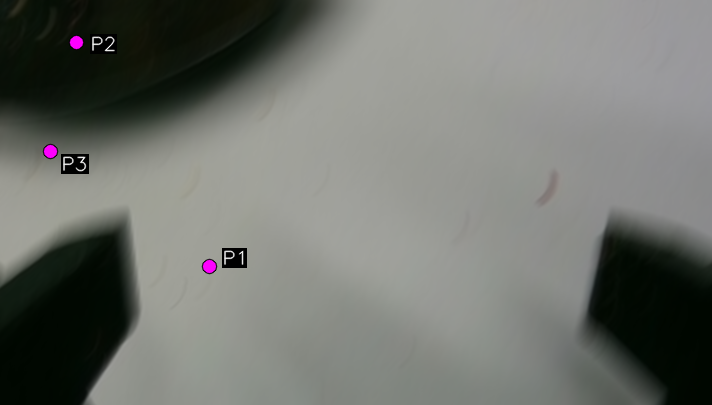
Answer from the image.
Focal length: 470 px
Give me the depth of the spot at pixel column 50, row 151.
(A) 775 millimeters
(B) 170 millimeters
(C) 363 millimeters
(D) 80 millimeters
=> (B) 170 millimeters
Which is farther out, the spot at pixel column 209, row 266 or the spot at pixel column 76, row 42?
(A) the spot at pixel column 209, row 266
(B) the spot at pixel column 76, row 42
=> (B) the spot at pixel column 76, row 42
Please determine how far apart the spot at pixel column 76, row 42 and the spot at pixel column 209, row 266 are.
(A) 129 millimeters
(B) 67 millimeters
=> (A) 129 millimeters
